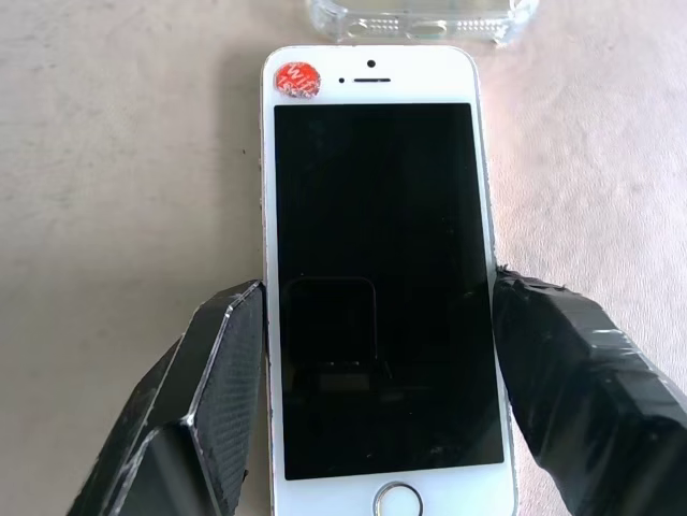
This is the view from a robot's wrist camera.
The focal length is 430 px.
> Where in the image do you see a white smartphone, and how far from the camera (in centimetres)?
(x=376, y=270), 9.8 centimetres
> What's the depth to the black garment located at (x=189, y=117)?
not visible
